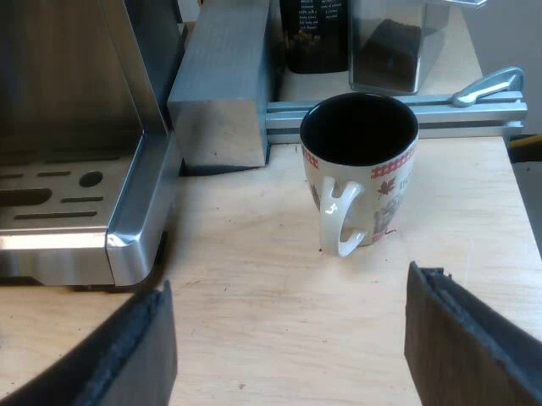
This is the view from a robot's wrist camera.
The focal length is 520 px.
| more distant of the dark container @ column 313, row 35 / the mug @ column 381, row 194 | dark container |
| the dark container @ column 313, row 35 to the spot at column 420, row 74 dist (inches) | 4.8 |
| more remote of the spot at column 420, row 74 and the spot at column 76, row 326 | spot at column 420, row 74 |
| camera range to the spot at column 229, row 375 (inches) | 13.9 |
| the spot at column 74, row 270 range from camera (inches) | 15.2 |
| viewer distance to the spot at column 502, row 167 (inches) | 18.3 |
